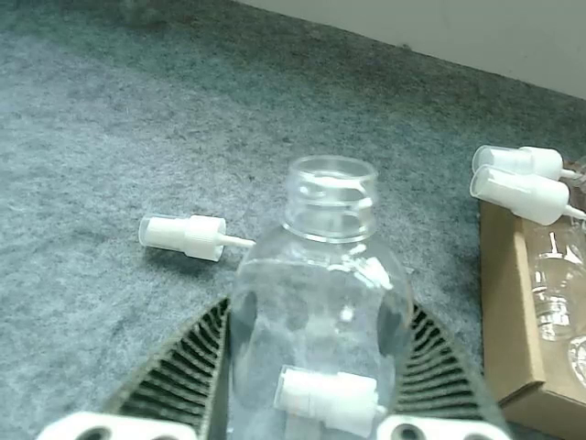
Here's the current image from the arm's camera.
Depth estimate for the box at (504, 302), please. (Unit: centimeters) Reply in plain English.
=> In this image, the depth of the box at (504, 302) is roughly 20.5 cm.
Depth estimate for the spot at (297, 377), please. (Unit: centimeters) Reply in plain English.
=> In this image, the depth of the spot at (297, 377) is roughly 9.6 cm.
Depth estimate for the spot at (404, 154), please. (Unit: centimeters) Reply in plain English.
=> In this image, the depth of the spot at (404, 154) is roughly 31.1 cm.
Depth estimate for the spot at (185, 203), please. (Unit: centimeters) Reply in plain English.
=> In this image, the depth of the spot at (185, 203) is roughly 24.8 cm.
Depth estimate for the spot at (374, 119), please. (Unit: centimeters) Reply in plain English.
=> In this image, the depth of the spot at (374, 119) is roughly 33.4 cm.
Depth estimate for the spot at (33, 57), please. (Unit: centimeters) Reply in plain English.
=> In this image, the depth of the spot at (33, 57) is roughly 32.0 cm.
